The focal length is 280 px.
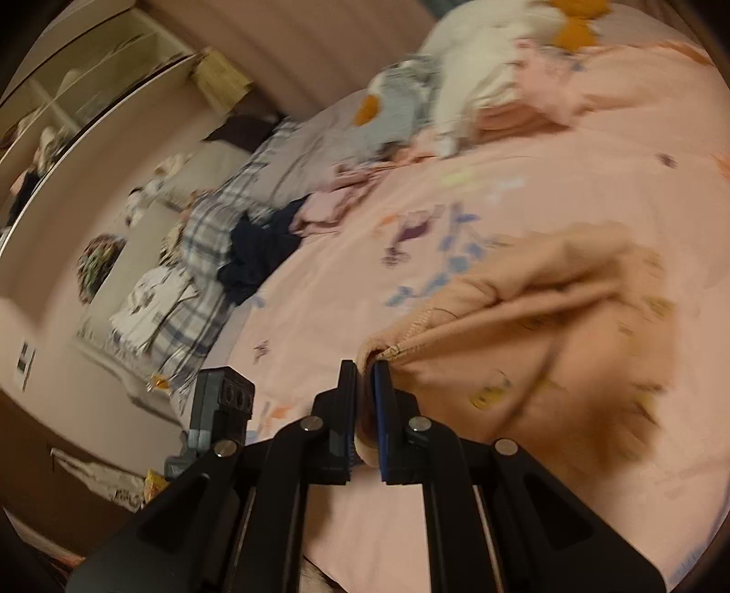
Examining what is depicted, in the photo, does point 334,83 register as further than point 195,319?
Yes

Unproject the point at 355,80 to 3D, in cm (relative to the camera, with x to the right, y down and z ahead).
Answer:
(-5.3, -108.4, 108.9)

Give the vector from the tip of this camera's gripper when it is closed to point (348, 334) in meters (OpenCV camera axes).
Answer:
(-0.024, 0.012, 0.248)

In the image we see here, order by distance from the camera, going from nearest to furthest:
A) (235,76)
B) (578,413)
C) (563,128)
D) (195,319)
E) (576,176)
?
(578,413) → (576,176) → (563,128) → (195,319) → (235,76)

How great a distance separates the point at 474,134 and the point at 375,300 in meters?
0.343

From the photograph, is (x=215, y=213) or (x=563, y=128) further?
(x=215, y=213)

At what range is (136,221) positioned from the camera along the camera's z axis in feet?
3.057

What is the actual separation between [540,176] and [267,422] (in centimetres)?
51.9

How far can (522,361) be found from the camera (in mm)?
134

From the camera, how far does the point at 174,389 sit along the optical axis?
0.721 m

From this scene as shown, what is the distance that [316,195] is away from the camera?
66.0 cm

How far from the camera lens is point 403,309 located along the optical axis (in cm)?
33.6

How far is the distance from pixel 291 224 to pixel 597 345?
2.244ft

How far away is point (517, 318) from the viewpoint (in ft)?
0.421

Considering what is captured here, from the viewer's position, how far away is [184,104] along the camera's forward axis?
43.10 inches

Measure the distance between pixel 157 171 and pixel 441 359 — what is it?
156.7cm

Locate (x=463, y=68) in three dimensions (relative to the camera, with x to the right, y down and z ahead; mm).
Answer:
(167, -393, 338)

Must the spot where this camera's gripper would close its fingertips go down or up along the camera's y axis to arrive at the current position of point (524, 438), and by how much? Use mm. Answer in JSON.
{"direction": "down", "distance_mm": 44}

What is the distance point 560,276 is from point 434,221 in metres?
0.288

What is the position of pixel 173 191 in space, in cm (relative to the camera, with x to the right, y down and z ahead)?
(-88.3, -49.2, 100.1)

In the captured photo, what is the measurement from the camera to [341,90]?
3.796 feet

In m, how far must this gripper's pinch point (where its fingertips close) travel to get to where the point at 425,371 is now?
0.027

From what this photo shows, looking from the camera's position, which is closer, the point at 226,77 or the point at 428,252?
the point at 428,252

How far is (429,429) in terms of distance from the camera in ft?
0.218

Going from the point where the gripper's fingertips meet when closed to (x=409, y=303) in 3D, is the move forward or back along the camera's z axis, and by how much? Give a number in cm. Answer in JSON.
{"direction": "forward", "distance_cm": 20.6}

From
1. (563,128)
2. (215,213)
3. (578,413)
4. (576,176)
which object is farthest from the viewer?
(215,213)

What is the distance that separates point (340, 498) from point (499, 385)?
0.687 feet
